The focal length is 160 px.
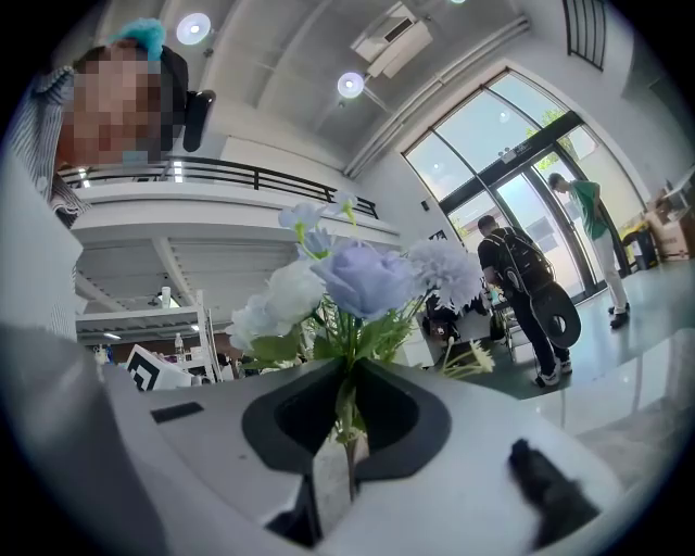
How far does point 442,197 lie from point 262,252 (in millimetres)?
3621

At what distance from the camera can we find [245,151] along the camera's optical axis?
240.1 cm

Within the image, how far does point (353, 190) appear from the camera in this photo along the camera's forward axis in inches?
156.14

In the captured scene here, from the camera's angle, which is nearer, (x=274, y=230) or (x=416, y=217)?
(x=274, y=230)

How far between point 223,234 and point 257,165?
1.92 m

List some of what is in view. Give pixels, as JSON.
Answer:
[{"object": "green stem", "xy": [345, 418]}]

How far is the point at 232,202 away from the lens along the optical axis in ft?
4.88

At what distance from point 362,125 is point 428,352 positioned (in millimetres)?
5722

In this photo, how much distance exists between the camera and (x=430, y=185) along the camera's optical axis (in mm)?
3090

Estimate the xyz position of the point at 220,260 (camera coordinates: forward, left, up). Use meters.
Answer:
(2.278, 2.127, 0.285)

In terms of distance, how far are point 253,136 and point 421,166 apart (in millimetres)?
3794

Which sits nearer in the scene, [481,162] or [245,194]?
[245,194]

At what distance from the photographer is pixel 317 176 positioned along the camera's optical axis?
132.74 inches

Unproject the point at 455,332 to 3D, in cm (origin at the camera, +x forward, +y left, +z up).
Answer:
(209.4, -153.9, -81.3)

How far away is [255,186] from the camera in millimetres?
2003

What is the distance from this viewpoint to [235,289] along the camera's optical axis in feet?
10.93

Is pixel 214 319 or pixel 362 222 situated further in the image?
pixel 214 319

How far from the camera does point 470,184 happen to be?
243.0 centimetres
